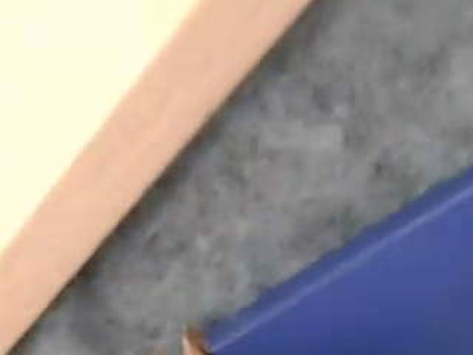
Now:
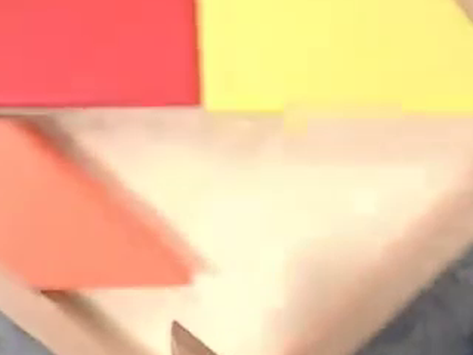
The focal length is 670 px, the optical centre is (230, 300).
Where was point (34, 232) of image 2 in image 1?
out of view
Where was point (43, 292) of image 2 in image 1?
out of view
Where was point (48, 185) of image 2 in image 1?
out of view
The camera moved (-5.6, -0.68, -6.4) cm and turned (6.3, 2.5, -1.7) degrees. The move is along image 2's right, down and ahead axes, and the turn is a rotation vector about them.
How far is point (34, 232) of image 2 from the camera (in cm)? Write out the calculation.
Same point in image 1: out of view, so can't triangulate
Estimated depth ≈ 14.9 cm
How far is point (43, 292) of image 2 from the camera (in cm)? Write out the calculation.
Same point in image 1: out of view, so can't triangulate
Estimated depth ≈ 15.6 cm
